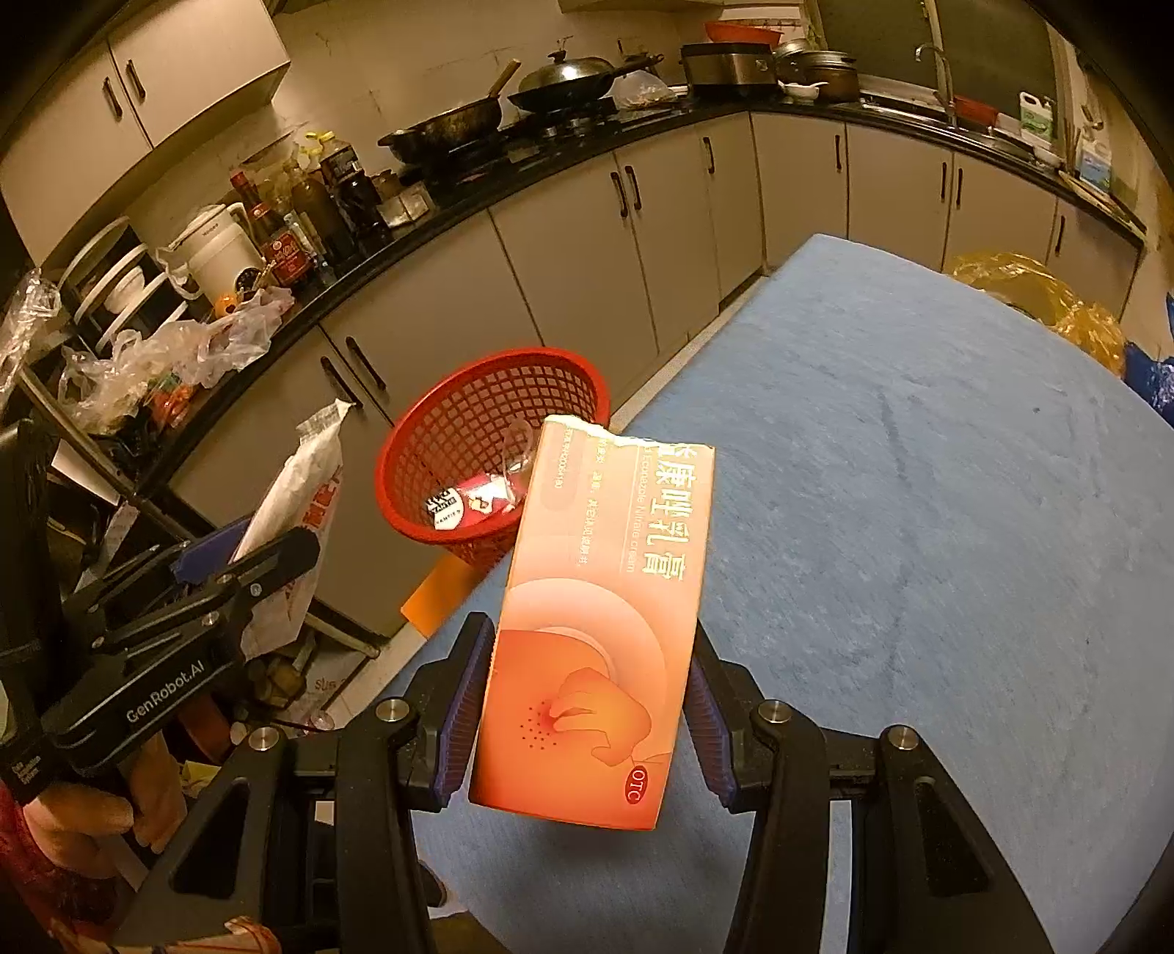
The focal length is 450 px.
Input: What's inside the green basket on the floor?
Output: The basket is red; it holds some wrappers.
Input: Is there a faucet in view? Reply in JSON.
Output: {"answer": "yes"}
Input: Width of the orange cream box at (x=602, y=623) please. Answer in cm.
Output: 4.5 cm
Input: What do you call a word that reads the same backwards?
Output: A palindrome
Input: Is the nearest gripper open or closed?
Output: It is partly open, with its jaws closed around a box.
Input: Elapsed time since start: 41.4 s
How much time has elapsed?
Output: 41.4 seconds have elapsed since the start.
